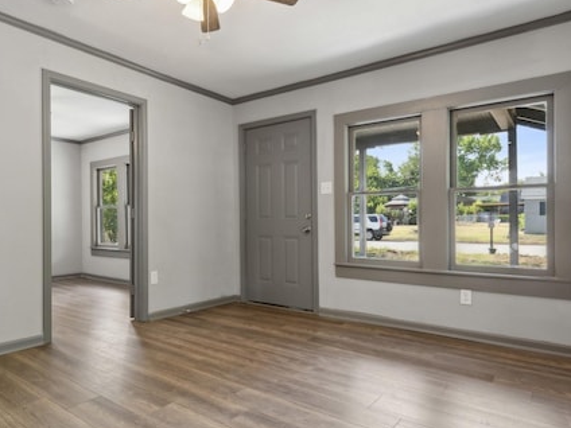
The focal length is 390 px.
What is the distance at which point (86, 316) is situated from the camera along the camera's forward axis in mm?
3913

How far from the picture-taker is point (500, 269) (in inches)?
132

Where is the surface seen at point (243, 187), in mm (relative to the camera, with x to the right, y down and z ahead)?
(-551, -324, 4855)

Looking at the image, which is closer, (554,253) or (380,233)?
(554,253)

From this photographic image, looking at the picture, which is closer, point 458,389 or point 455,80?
point 458,389

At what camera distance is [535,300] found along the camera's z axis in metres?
3.16

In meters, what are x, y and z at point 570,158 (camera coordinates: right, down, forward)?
(2.07, -0.40, 3.07)

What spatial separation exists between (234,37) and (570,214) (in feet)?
9.62

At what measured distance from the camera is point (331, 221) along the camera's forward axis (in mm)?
4150

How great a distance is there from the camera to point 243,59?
373cm

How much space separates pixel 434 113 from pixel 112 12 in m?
2.77

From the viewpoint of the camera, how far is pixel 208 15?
93.3 inches

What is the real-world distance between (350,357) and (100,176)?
576 centimetres

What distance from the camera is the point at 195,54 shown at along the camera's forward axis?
3580mm

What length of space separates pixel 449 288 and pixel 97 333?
3.14 metres

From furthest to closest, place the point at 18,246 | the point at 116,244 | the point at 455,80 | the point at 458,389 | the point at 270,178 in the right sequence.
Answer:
the point at 116,244
the point at 270,178
the point at 455,80
the point at 18,246
the point at 458,389

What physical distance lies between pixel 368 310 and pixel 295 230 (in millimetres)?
1169

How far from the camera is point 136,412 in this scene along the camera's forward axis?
1931 mm

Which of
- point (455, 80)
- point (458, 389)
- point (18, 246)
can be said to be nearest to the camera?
point (458, 389)

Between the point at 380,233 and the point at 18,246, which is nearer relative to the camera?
the point at 18,246

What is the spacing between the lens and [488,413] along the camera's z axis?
2.07 m

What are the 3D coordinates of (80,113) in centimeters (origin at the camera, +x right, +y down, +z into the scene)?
(-287, -139, 523)

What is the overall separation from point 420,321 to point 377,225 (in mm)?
989
